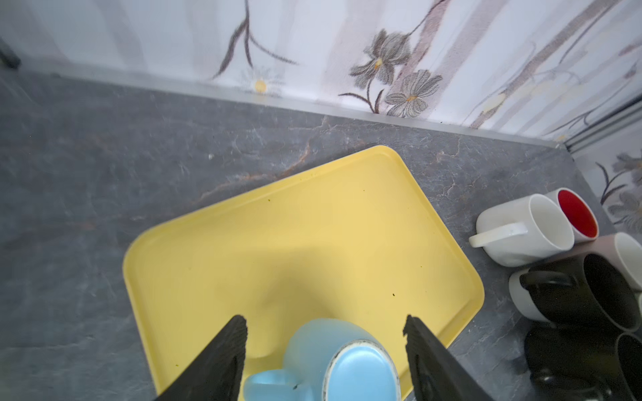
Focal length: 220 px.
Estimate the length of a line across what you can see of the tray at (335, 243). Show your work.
True size ≈ 39.1 cm
Edges: (147, 358), (458, 247)
Apparent size = √((458 − 147)² + (358 − 247)²) = 330 px
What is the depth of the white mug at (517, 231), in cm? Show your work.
True size ≈ 14.1 cm
Edges: (472, 246), (566, 217)
Apparent size = √((566 − 472)² + (246 − 217)²) = 98 px
Depth = focal length × true size ÷ apparent size = 220 × 14.1 ÷ 98 = 31.7 cm
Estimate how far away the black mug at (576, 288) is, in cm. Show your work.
True size ≈ 8.9 cm
Edges: (572, 324), (580, 254)
Apparent size = √((580 − 572)² + (324 − 254)²) = 70 px
Depth = focal length × true size ÷ apparent size = 220 × 8.9 ÷ 70 = 28.0 cm
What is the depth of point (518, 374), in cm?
30.5
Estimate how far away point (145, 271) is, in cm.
22.0
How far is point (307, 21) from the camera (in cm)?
30.5
